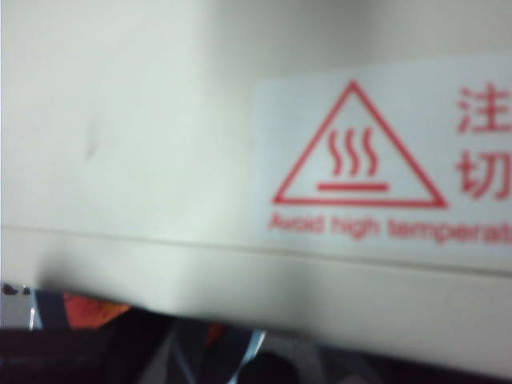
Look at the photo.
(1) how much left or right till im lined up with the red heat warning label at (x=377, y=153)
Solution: 2cm to the right
